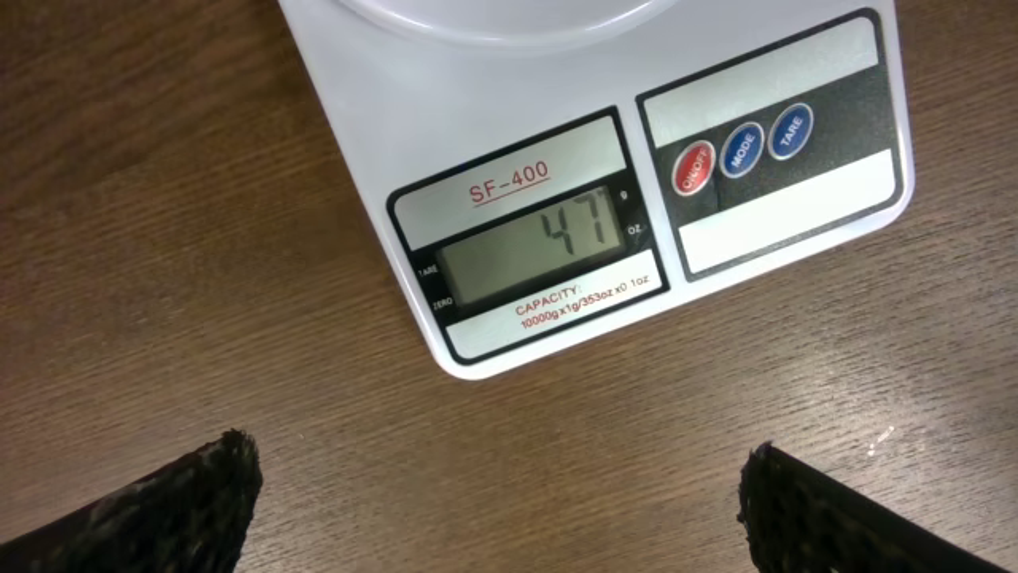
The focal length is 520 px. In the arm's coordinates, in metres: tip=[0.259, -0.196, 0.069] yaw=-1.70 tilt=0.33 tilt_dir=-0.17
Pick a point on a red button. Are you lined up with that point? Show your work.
Red button: at (694, 164)
Going straight down, the gripper lands at: (504, 371)
Offset right in the image ≈ 0.053 m
Offset up in the image ≈ 0.062 m
Image right, in the arm's axes = (cos(yaw), sin(yaw)) = (cos(-1.70), sin(-1.70)) = (-0.129, -0.992)
Image up, in the arm's axes = (-sin(yaw), cos(yaw)) = (0.992, -0.129)
Move = offset right × image right + offset up × image up = 0.053 × (-0.129, -0.992) + 0.062 × (0.992, -0.129) = (0.055, -0.061) m
Target = tip + move = (0.259, -0.196) + (0.055, -0.061) = (0.314, -0.257) m
Distance to move = √(0.055² + (-0.061)²) = 0.082 m
Lined up (within 0.02 m)? 0.082 ≥ 0.02, so no
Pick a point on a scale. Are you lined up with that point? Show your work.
Scale: at (613, 152)
Going straight down, the gripper lands at: (504, 371)
Offset right in the image ≈ 0.030 m
Offset up in the image ≈ 0.065 m
Image right, in the arm's axes = (cos(yaw), sin(yaw)) = (cos(-1.70), sin(-1.70)) = (-0.129, -0.992)
Image up, in the arm's axes = (-sin(yaw), cos(yaw)) = (0.992, -0.129)
Move = offset right × image right + offset up × image up = 0.030 × (-0.129, -0.992) + 0.065 × (0.992, -0.129) = (0.061, -0.038) m
Target = tip + move = (0.259, -0.196) + (0.061, -0.038) = (0.320, -0.234) m
Distance to move = √(0.061² + (-0.038)²) = 0.072 m
Lined up (within 0.02 m)? 0.072 ≥ 0.02, so no
